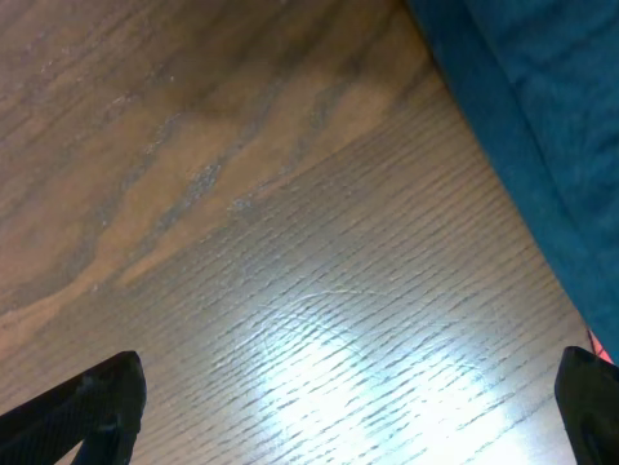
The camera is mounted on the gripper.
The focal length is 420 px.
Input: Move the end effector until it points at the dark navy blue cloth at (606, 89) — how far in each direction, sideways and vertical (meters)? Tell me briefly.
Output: 0.100 m right and 0.054 m up in the gripper's frame.
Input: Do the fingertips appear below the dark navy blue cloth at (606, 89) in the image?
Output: Yes.
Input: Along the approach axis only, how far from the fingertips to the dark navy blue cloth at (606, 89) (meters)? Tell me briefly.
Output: Looks like 0.097 m.
